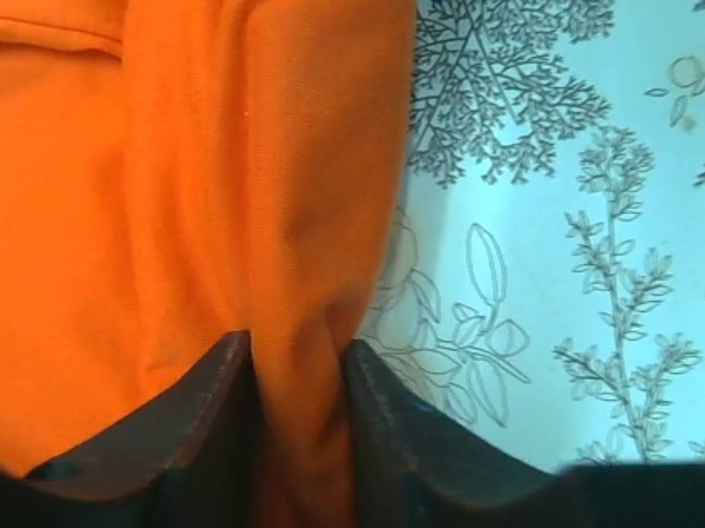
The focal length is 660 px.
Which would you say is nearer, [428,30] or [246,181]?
[246,181]

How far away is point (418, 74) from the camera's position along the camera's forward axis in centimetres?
16.3

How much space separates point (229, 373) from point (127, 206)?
5.3 cm

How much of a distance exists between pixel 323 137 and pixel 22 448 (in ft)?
0.34

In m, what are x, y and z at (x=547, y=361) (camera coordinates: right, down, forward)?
(0.048, 0.024, 0.165)

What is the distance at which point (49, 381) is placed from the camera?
15.1cm

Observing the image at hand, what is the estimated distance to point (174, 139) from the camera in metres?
0.14

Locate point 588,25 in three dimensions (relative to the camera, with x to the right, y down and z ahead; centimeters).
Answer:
(5.8, -5.8, 16.5)

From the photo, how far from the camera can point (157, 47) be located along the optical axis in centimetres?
13.5

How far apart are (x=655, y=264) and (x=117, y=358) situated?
0.13 meters

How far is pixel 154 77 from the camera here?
0.445ft

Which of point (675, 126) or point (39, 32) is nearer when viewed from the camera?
point (39, 32)

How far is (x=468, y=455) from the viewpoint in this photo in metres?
0.08

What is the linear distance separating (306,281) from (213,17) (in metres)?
0.06

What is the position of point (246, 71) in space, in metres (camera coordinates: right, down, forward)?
(-0.020, -0.037, 0.124)

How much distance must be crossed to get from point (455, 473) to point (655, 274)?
0.11 meters

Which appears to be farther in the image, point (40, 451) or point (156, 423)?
point (40, 451)

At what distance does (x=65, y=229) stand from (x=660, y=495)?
14.4 cm

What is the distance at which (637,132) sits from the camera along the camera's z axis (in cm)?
16.6

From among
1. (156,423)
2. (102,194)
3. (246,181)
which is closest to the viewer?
(156,423)

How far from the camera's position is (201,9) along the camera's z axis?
12.9cm

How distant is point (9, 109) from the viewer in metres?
0.15

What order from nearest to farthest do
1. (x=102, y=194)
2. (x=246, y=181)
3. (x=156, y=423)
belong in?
(x=156, y=423)
(x=246, y=181)
(x=102, y=194)
